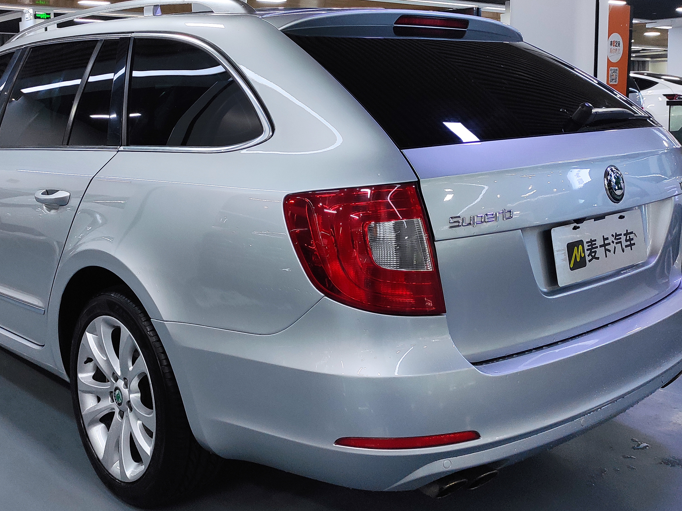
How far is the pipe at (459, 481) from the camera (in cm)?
173.7
